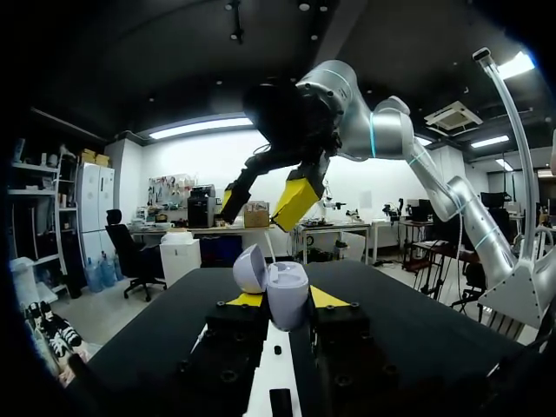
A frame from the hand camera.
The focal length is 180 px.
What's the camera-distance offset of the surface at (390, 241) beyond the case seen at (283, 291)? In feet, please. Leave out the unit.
10.6

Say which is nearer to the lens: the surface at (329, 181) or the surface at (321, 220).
surface at (321, 220)

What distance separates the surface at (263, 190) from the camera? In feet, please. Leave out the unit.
10.2

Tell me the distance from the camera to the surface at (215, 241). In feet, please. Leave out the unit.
8.7

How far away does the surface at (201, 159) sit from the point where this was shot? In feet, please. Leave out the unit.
9.8

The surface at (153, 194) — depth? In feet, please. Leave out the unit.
9.4

